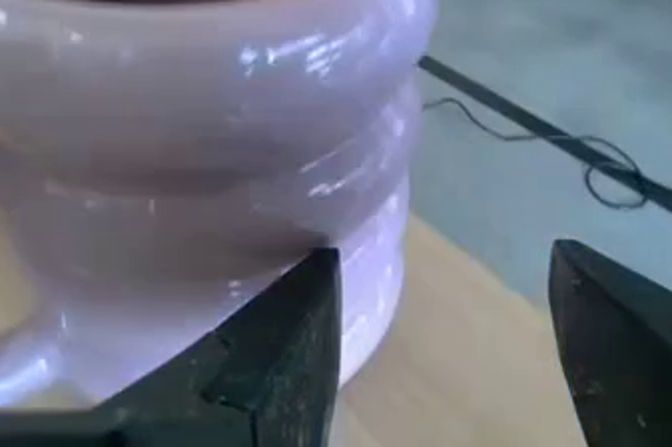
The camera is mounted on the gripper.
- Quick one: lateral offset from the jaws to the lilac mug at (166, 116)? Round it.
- Approximately 4 cm to the left.
